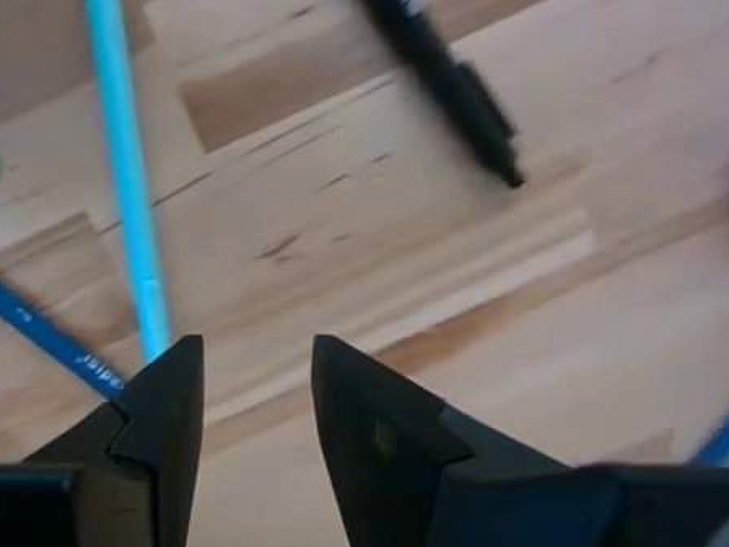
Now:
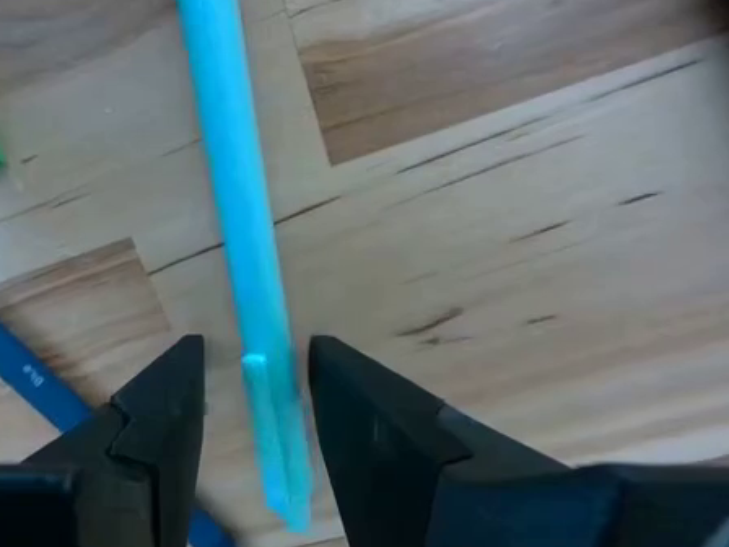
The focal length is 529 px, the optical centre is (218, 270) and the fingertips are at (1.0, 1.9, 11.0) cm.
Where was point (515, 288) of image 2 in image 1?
[325, 219]
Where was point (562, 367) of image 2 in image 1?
[360, 266]
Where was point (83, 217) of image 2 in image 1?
[52, 201]
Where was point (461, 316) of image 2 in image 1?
[297, 240]
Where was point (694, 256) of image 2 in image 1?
[420, 188]
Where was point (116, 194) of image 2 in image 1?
[73, 184]
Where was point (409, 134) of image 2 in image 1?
[249, 131]
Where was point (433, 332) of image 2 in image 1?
[281, 253]
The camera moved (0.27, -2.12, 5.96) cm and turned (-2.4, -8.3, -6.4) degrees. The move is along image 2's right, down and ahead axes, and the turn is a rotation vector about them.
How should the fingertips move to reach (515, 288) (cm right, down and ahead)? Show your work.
Same point in image 1: (325, 219)
Lens distortion: small
Without the rotation = (325, 219) rotated by (2.4, 8.3, 6.4) degrees = (415, 211)
Parallax in x = 415 − 515 = -100 px
Pixels from centre = 415 − 218 = 197 px
Depth = (focal length × move right − pixels from centre × move ahead) / parallax = (529 × 0.27 − 197 × 5.96) / (-100) = (142.83 − 1174.12) / (-100) = -1031.29 / (-100) = 10.3 cm
Right of the camera = (x − centre x) × depth / focal length = (515 − 218) × 10.3 / 529 = 5.8 cm
Down from the camera = (y − centre y) × depth / focal length = (288 − 270) × 10.3 / 529 = 0.4 cm
Offset = (right, down, depth) − fingertips = (5.8, 0.4, 10.3) − (1.0, 1.9, 11.0) = (4.8, -1.5, -0.7) cm
If I closed now, would that point be between the fingertips? maybe
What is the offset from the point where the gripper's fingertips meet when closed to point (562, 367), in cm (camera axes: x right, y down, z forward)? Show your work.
Same point in image 1: (360, 266)
Lens distortion: small
Without the rotation = (360, 266) rotated by (2.4, 8.3, 6.4) degrees = (447, 264)
Parallax in x = 447 − 562 = -115 px
Pixels from centre = 447 − 218 = 229 px
Depth = (focal length × move right − pixels from centre × move ahead) / parallax = (529 × 0.27 − 229 × 5.96) / (-115) = (142.83 − 1364.84) / (-115) = -1222.01 / (-115) = 10.6 cm
Right of the camera = (x − centre x) × depth / focal length = (562 − 218) × 10.6 / 529 = 6.9 cm
Down from the camera = (y − centre y) × depth / focal length = (367 − 270) × 10.6 / 529 = 1.9 cm
Offset = (right, down, depth) − fingertips = (6.9, 1.9, 10.6) − (1.0, 1.9, 11.0) = (5.9, 0.0, -0.4) cm
If I closed now, would that point be between the fingertips? no
